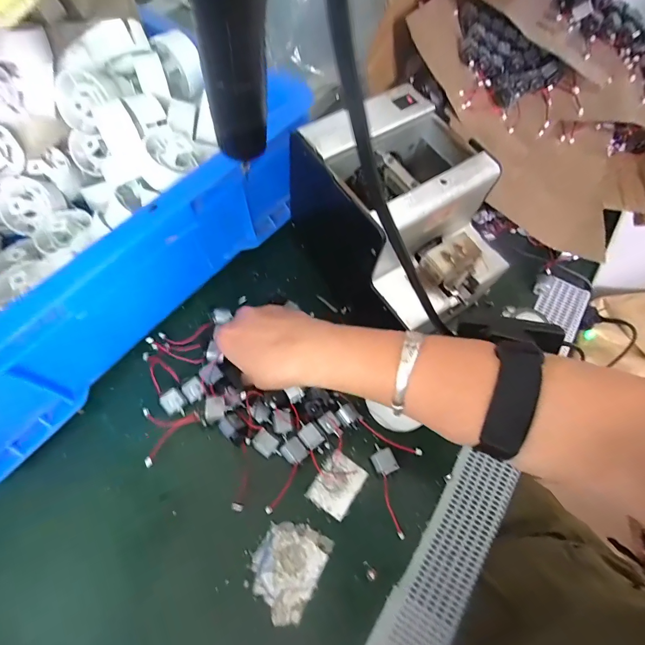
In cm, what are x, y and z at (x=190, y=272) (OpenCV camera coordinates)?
(-12.6, -4.7, 35.3)

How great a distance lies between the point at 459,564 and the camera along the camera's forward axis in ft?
0.98

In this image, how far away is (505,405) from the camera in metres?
0.21

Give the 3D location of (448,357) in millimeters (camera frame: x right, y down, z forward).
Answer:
(80, 22, 236)

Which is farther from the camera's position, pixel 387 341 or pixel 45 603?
pixel 45 603

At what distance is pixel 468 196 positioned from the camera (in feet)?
0.99

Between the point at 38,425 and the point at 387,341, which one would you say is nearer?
the point at 387,341

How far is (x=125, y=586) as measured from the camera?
360mm

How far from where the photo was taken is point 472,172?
29.0cm

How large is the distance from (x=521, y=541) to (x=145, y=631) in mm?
379

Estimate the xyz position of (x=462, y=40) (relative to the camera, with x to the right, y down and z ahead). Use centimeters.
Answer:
(16.5, -33.2, 43.6)

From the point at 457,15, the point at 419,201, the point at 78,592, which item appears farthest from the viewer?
the point at 457,15

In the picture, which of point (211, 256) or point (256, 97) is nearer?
point (256, 97)

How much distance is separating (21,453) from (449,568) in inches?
13.97

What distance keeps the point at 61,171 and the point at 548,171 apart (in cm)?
62.6

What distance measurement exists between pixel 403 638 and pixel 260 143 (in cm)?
37.6

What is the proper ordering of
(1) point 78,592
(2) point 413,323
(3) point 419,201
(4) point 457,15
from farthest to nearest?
(4) point 457,15 > (1) point 78,592 > (2) point 413,323 > (3) point 419,201

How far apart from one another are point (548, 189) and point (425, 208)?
15.93 inches

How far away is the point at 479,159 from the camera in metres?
0.30

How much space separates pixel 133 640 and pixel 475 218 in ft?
1.81

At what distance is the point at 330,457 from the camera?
33.4 centimetres

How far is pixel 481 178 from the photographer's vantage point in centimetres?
29.0

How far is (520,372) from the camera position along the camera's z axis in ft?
0.69
